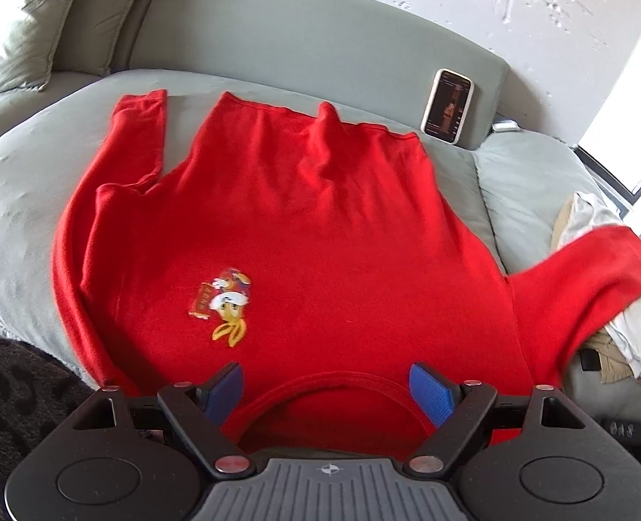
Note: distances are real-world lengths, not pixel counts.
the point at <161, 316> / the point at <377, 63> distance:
64.3 cm.
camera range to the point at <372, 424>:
19.1 cm.
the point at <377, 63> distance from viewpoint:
60.1 cm.
